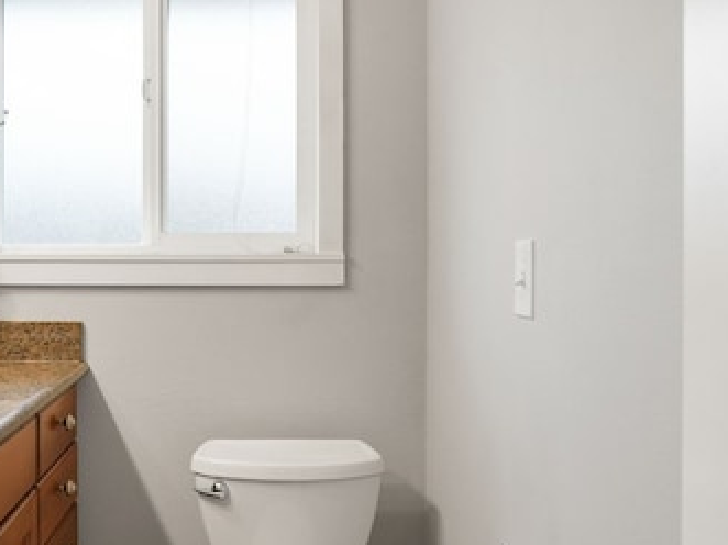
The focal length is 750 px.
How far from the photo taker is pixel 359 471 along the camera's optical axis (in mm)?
1796

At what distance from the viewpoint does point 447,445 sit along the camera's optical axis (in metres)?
1.88

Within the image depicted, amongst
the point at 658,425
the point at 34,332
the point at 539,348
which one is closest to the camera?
the point at 658,425

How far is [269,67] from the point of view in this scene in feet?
6.96

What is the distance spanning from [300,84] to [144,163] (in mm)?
494

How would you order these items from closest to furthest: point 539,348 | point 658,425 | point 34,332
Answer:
point 658,425 < point 539,348 < point 34,332

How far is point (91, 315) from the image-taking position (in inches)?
76.9

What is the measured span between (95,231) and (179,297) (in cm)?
33

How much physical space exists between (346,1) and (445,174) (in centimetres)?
58

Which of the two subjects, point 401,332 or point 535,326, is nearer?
point 535,326

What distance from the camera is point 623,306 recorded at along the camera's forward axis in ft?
3.22

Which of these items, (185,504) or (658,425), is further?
(185,504)

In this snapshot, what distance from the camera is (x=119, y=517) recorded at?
1975mm

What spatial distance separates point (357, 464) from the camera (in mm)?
1796

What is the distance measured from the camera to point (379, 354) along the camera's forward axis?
2076 millimetres

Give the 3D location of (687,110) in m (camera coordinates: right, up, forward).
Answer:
(0.22, 0.11, 0.58)

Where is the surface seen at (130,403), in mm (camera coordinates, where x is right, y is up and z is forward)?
(-632, -356, 1973)

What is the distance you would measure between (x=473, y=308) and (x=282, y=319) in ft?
1.98

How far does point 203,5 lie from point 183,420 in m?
1.17

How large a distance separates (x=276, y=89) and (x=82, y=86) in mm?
555

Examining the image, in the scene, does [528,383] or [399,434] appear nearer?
[528,383]

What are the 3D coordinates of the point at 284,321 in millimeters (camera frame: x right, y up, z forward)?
(-219, -134, 2041)

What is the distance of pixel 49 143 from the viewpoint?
2040mm
